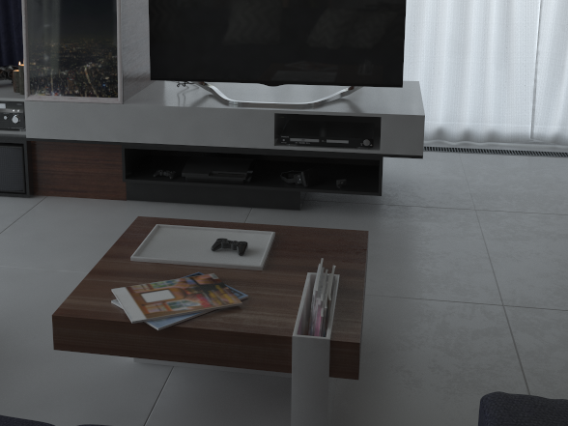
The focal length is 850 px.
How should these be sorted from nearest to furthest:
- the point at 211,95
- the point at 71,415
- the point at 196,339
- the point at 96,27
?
the point at 196,339, the point at 71,415, the point at 96,27, the point at 211,95

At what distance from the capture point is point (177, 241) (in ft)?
9.07

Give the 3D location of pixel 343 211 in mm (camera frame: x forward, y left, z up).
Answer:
(4154, -281, 13)

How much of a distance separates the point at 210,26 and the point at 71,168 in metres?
1.00

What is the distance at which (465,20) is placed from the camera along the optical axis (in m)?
5.16

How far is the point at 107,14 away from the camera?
12.9ft

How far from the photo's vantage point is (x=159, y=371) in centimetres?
268

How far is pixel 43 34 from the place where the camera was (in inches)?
157

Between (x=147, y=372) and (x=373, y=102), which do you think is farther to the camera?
(x=373, y=102)

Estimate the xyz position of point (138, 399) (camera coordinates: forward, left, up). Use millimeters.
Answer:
(2522, 424, -538)

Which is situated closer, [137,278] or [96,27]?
[137,278]

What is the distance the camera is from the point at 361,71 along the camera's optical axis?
159 inches

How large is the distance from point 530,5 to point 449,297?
256 cm

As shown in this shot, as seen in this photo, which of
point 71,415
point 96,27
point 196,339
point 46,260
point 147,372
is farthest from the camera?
point 96,27

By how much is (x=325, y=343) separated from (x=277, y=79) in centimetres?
216

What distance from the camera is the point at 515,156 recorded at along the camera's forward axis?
5.15 m

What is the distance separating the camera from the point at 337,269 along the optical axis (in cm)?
259

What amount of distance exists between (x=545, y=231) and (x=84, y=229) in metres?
2.06

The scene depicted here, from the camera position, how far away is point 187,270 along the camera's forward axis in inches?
100

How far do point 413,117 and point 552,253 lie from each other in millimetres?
809

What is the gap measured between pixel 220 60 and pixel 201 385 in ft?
6.40

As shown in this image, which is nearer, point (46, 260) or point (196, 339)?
point (196, 339)

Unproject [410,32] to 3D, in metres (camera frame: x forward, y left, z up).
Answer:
(5.23, -0.77, 1.11)
